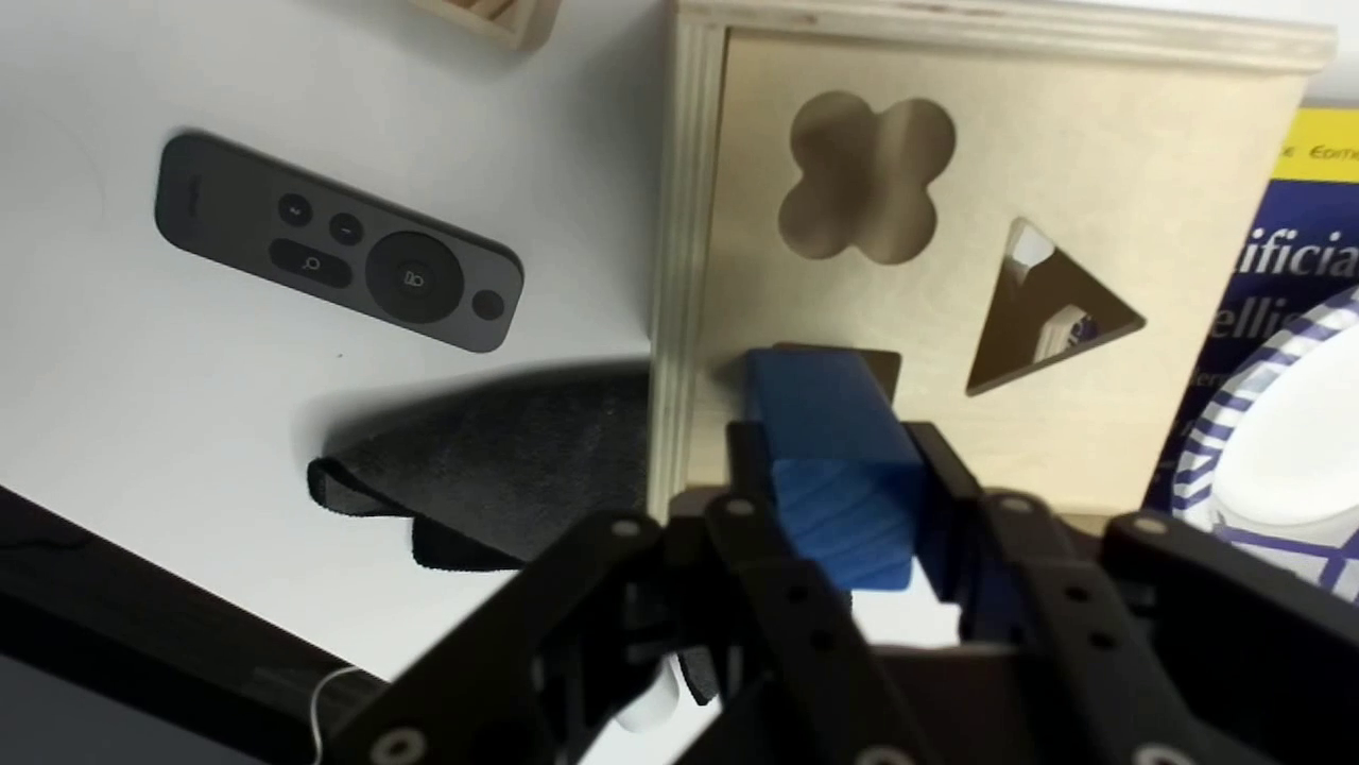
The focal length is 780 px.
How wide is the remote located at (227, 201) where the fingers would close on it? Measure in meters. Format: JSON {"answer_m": 0.048}
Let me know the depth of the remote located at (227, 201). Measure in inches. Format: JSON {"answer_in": 11.9}
